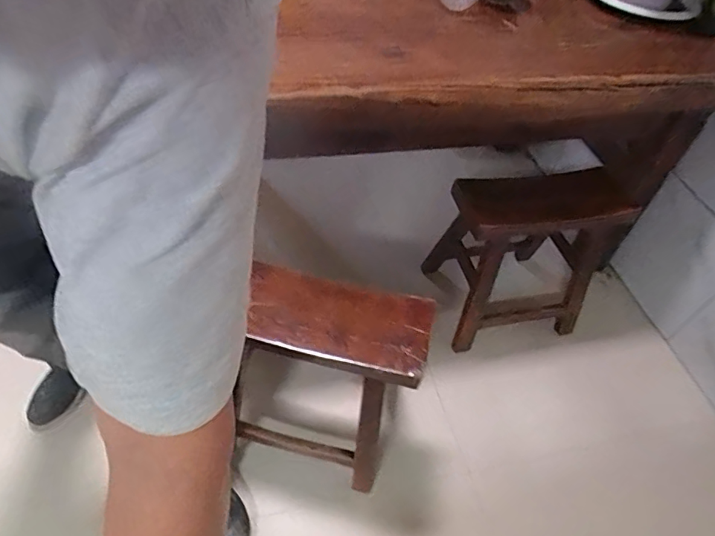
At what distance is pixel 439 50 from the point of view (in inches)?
39.94

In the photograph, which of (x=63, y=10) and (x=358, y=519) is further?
(x=358, y=519)

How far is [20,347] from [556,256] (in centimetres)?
137.9

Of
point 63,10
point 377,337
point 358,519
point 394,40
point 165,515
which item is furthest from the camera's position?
point 358,519

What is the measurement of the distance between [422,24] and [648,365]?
1272 mm

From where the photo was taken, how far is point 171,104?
16.7 cm

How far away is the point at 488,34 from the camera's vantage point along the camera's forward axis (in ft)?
3.581

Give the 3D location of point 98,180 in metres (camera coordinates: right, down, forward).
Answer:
(-0.102, -0.034, 0.186)

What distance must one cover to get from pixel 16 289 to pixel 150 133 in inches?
16.96

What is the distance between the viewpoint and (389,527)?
1.222 m

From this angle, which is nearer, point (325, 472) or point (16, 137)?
point (16, 137)

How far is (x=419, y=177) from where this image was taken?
1.718 metres

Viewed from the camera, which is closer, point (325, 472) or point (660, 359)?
point (325, 472)

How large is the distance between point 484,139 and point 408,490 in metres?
0.921

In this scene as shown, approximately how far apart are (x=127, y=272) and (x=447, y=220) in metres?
1.465

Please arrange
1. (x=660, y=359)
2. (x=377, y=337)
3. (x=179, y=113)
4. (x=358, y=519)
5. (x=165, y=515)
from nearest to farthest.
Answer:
(x=179, y=113), (x=165, y=515), (x=377, y=337), (x=358, y=519), (x=660, y=359)

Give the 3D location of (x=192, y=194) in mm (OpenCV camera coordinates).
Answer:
(-69, -31, 199)

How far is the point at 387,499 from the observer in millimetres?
1262

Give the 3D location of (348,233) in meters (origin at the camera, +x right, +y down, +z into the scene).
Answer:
(-0.035, -0.136, 1.895)

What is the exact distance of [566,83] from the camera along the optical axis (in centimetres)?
93.6

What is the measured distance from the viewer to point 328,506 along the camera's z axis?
124.8 cm

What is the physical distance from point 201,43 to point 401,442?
4.357 ft

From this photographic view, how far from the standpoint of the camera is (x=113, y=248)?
0.205m
